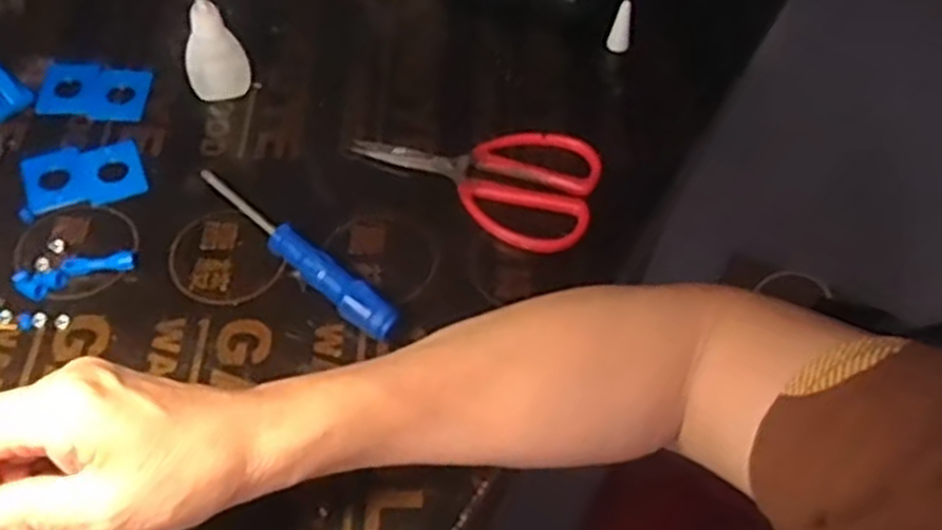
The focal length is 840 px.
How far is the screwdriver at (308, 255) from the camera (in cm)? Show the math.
Edge pixels: (201, 169), (392, 334)
True size across the view ≈ 13.6 cm
Size in the image = sqrt((392 - 201)^2 + (334 - 169)^2) = 252 px
Depth = focal length * true size / size in the image = 840 * 13.6 / 252 = 45.3 cm
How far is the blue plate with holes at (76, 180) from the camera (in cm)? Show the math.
Edge pixels: (23, 189), (142, 163)
True size across the view ≈ 7.0 cm
Size in the image = sqrt((142 - 23)^2 + (189 - 163)^2) = 122 px
Depth = focal length * true size / size in the image = 840 * 7.0 / 122 = 48.2 cm
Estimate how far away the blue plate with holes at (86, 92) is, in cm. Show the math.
Edge pixels: (40, 86), (148, 97)
True size across the view ≈ 6.7 cm
Size in the image = sqrt((148 - 40)^2 + (97 - 86)^2) = 109 px
Depth = focal length * true size / size in the image = 840 * 6.7 / 109 = 51.6 cm
